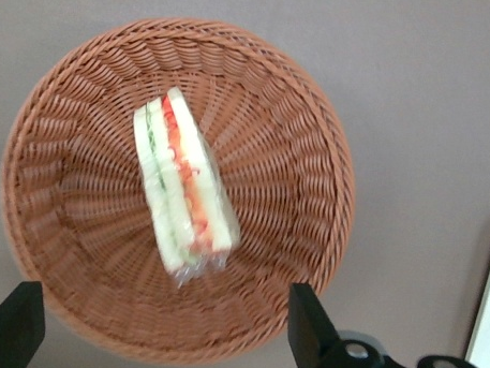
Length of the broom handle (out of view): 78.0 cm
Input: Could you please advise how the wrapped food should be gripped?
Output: Gently, to avoid squashing it
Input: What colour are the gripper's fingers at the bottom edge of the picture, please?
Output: Black
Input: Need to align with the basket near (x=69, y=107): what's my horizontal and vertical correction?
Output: That's 10.0 cm to the left and 6.0 cm up.
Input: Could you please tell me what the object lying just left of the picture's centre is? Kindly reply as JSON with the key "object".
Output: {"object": "sandwich"}
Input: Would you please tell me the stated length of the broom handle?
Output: 78.0 cm
